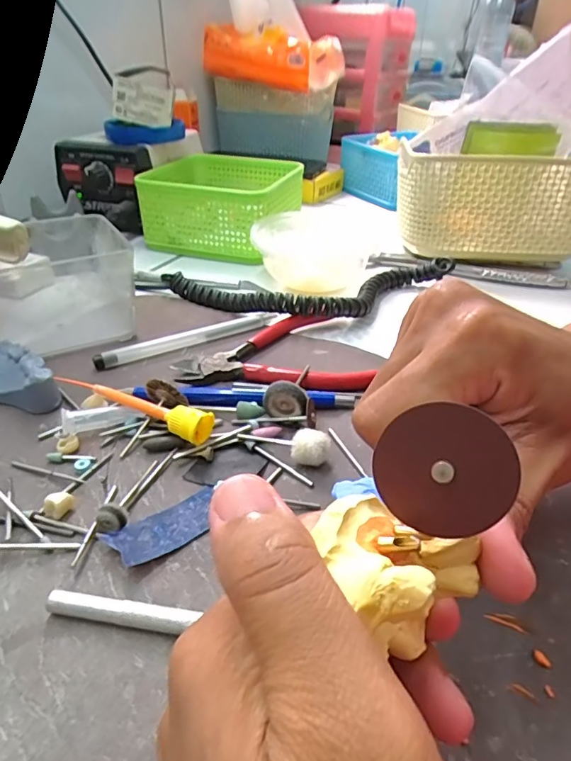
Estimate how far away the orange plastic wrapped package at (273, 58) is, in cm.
63.2
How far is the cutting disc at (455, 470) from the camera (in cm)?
11.5
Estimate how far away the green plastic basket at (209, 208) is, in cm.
48.2
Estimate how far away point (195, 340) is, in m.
0.320
